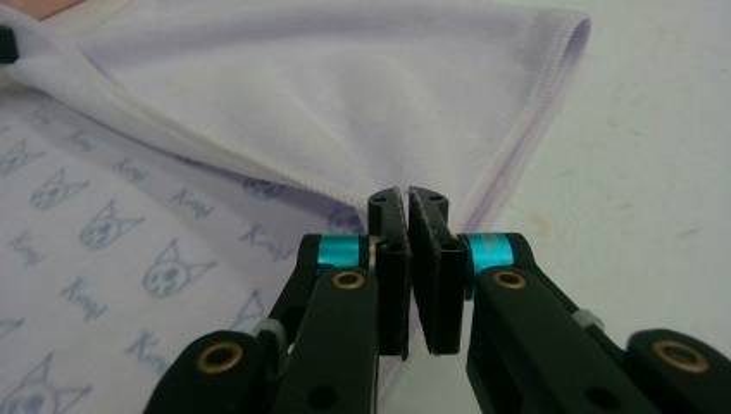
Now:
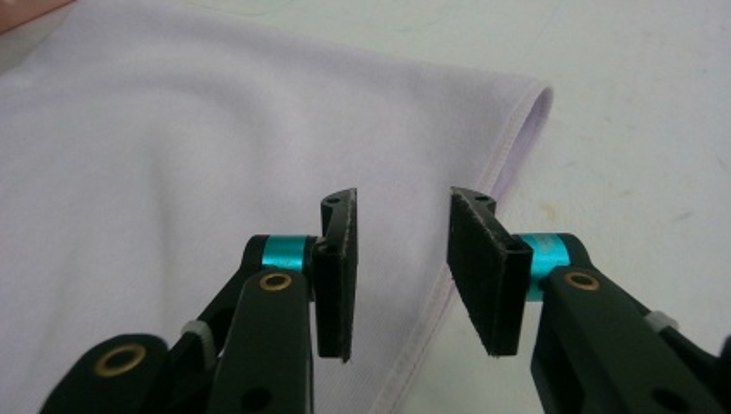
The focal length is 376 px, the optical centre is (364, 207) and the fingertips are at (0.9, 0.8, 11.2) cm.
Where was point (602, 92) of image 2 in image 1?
[608, 94]
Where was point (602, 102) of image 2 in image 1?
[607, 105]
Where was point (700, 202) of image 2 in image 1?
[709, 217]
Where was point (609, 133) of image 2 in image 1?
[612, 139]
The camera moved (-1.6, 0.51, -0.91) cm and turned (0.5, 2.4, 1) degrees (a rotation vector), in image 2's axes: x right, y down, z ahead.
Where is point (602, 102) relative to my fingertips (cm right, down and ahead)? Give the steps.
Same point in image 1: (607, 105)
Lens distortion: small
Without the rotation = (607, 105) rotated by (-0.5, -2.4, -1) degrees = (583, 107)
Disparity in x = 583 - 602 = -19 px
Pixels from centre = 583 - 364 = 219 px
Depth = (focal length * move right - pixels from centre * move ahead) / disparity = (376 * (-1.6) - 219 * (-0.91)) / (-19) = (-601.6 - (-199.29)) / (-19) = -402.31 / (-19) = 21.2 cm
Right of the camera: about 13.6 cm
Down from the camera: about -6.0 cm
From the fingertips = (right, down, depth) - fingertips = (13.6, -6.0, 21.2) - (0.9, 0.8, 11.2) = (12.7, -6.8, 10.0) cm
Between the fingers? no
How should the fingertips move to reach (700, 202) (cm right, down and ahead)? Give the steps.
Same point in image 1: (709, 217)
Lens distortion: small
Without the rotation = (709, 217) rotated by (-0.5, -2.4, -1) degrees = (681, 214)
Disparity in x = 681 - 700 = -19 px
Pixels from centre = 681 - 364 = 317 px
Depth = (focal length * move right - pixels from centre * move ahead) / disparity = (376 * (-1.6) - 317 * (-0.91)) / (-19) = (-601.6 - (-288.47)) / (-19) = -313.13 / (-19) = 16.5 cm
Right of the camera: about 15.0 cm
Down from the camera: about -0.2 cm
From the fingertips = (right, down, depth) - fingertips = (15.0, -0.2, 16.5) - (0.9, 0.8, 11.2) = (14.1, -1.0, 5.3) cm
Between the fingers? no
